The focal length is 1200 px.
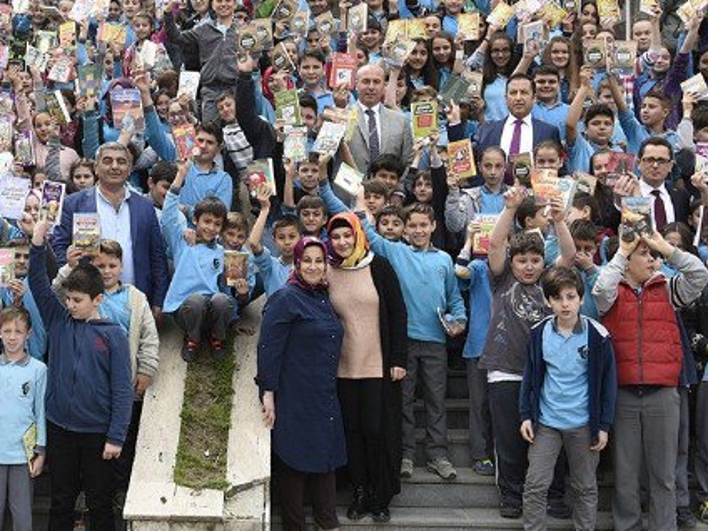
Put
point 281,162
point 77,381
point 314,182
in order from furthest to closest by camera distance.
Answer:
point 281,162, point 314,182, point 77,381

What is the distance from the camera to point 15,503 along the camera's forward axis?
22.2 ft

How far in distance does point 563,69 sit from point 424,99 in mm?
2291

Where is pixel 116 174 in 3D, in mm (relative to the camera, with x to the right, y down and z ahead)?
(-1584, -605, 7865)

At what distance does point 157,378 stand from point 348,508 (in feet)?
4.76

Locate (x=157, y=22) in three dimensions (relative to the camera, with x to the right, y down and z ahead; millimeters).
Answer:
(-1912, -2382, 11519)

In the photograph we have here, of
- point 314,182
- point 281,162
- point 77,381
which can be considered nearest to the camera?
point 77,381

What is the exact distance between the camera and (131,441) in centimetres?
742

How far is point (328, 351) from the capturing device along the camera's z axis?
7.17 meters

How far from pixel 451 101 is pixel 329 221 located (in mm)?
2821

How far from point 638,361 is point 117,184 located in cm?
344

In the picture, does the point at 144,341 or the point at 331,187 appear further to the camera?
the point at 331,187

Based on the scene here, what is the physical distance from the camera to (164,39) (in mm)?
11215

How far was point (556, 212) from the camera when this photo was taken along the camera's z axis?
7.73m

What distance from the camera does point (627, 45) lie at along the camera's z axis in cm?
1022

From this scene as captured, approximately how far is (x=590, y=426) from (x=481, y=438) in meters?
1.00

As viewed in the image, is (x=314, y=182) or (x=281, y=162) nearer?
(x=314, y=182)

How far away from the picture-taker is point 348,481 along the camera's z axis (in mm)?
7774

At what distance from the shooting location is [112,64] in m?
10.6

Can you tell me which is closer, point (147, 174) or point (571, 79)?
point (147, 174)

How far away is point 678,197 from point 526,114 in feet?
4.33

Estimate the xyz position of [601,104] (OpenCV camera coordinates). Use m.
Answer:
(1.81, -1.20, 9.15)

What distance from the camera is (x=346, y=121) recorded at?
29.0 feet
